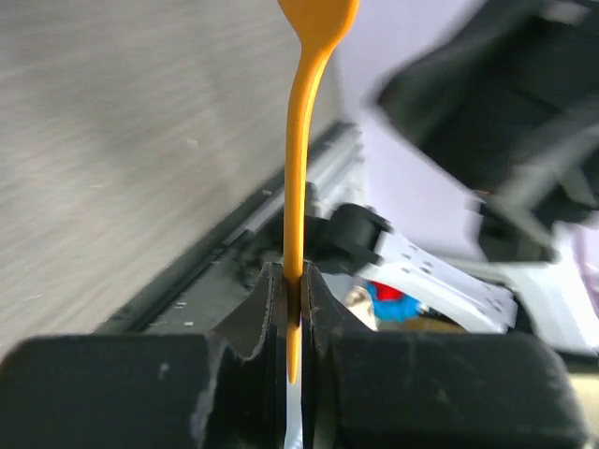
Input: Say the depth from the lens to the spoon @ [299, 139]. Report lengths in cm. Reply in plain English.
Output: The spoon @ [299, 139] lies at roughly 10.4 cm from the camera.
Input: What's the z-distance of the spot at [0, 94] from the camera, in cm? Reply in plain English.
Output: Measured from the camera, the spot at [0, 94] is 23.3 cm away.
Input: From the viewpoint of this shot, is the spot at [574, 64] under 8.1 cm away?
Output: No
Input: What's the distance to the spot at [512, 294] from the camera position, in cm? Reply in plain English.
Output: From where the picture was taken, the spot at [512, 294] is about 47.6 cm away.
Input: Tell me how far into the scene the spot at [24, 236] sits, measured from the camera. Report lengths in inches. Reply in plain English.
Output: From where the picture was taken, the spot at [24, 236] is about 10.1 in away.
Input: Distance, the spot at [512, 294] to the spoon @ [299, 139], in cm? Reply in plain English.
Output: Taking depth into account, the spot at [512, 294] and the spoon @ [299, 139] are 47.8 cm apart.
